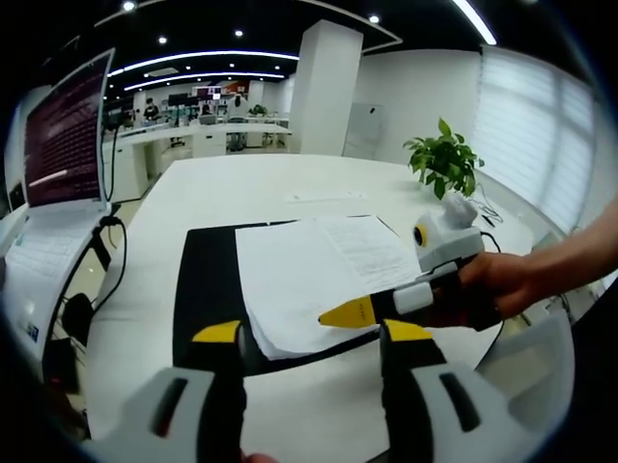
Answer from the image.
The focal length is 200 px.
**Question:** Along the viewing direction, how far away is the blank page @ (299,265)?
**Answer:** 13.9 in

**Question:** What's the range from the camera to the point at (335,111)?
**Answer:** 103.8 in

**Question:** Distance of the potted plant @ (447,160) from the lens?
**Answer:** 28.2 in

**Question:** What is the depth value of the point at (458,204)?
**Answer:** 6.6 in

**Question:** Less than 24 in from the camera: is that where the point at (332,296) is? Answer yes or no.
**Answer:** yes

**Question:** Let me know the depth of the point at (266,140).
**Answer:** 187.6 in

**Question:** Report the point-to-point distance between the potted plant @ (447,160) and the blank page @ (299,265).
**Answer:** 32.1 in

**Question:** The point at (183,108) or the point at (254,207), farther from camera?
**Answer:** the point at (183,108)

